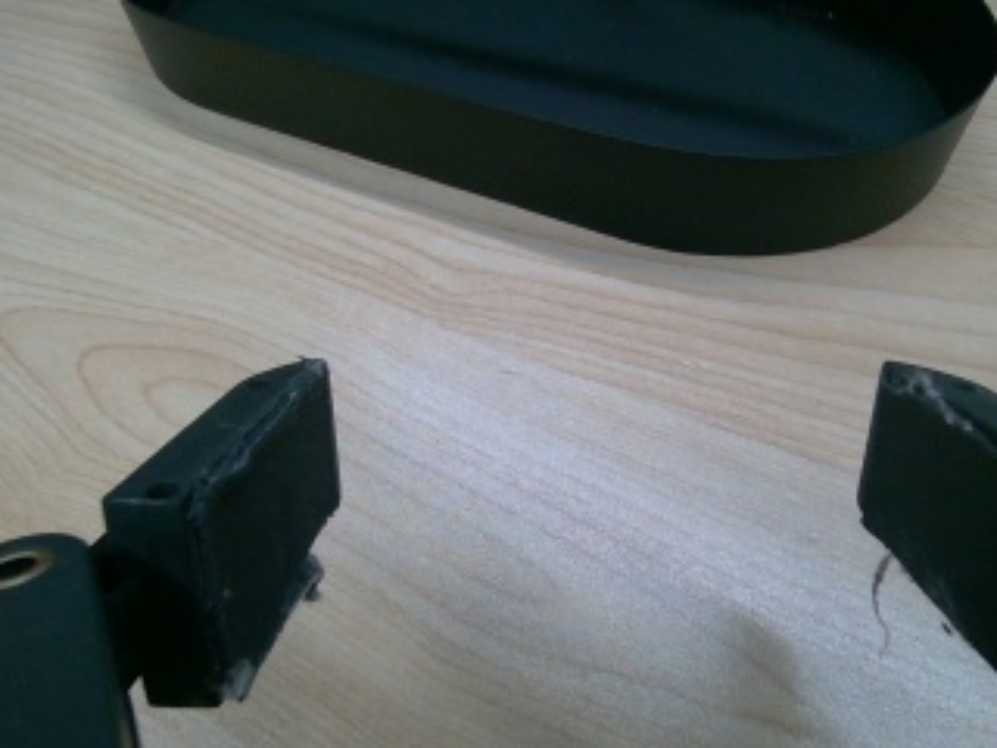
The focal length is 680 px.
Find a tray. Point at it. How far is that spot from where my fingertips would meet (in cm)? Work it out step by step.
Where the fingertips would meet: at (597, 413), depth ≈ 11.2 cm
Tray: at (702, 126), depth ≈ 21.0 cm
Ahead = object depth - fingertip depth = 21.0 - 11.2 = 9.8 cm
Right of the fingertips ≈ 4.0 cm
Down from the fingertips ≈ -8.3 cm
Distance = √(ahead² + right² + down²) = √(9.8² + 4.0² + (-8.3)²) = 13.5 cm
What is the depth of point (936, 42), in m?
0.218
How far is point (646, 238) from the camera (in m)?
0.177
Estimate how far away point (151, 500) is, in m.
0.062
